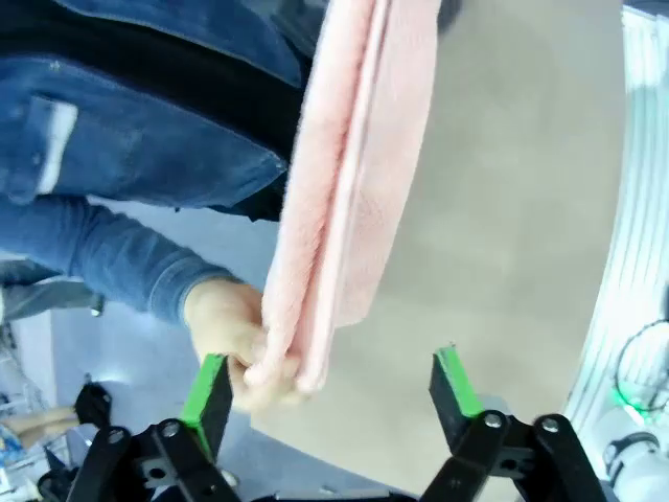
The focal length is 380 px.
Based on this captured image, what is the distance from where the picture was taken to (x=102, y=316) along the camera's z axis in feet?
7.682

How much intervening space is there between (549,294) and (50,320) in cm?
365.9

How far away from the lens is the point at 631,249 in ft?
1.983

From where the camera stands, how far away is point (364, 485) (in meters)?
1.642

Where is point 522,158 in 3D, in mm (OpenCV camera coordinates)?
(313, -163, 560)

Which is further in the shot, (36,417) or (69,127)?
(36,417)

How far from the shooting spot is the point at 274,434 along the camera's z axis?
0.769 metres

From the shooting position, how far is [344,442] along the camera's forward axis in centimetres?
70.9

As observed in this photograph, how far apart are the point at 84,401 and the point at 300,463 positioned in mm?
1743

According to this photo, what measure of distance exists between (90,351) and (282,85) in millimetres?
2769

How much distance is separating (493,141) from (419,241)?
0.214 metres

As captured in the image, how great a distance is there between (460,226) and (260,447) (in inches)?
69.33

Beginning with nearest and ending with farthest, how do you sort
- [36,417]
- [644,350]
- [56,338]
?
[644,350]
[36,417]
[56,338]

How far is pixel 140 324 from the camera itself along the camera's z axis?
216.4 centimetres

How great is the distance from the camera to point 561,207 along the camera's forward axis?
54.1cm

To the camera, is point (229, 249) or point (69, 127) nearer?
point (69, 127)

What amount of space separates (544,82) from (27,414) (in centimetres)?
306.4

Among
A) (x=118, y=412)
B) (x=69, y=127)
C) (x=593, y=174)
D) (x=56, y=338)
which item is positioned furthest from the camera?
(x=56, y=338)

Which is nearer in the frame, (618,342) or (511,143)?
(511,143)

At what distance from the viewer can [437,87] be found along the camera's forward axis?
1.983ft

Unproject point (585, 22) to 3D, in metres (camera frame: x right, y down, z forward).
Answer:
(0.460, -0.427, 0.482)

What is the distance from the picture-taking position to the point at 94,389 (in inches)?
93.97

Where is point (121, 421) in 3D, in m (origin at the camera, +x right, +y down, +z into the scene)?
(-1.583, 1.234, 2.352)
